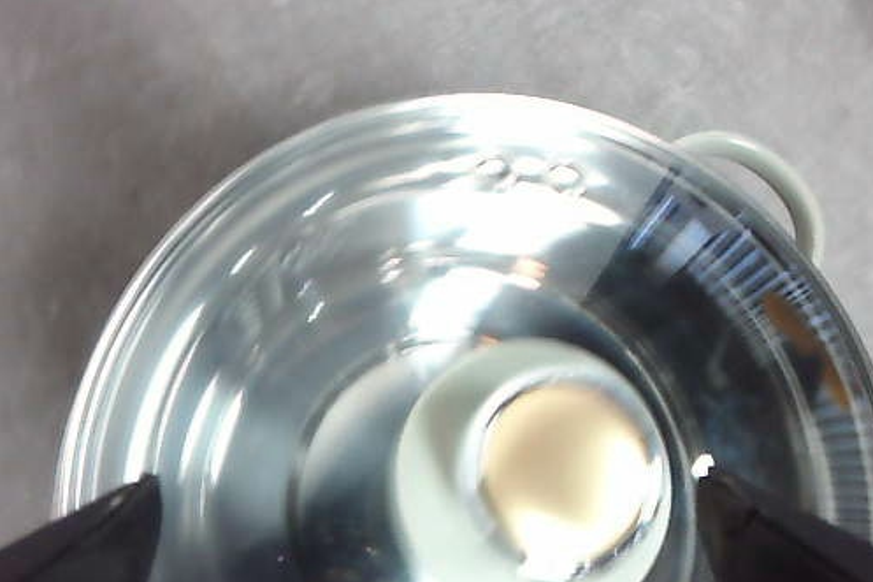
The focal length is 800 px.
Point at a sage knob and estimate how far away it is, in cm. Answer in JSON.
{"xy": [538, 477], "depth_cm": 17.8}
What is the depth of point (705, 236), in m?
0.273
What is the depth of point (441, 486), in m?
0.195
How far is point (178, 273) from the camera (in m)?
0.233
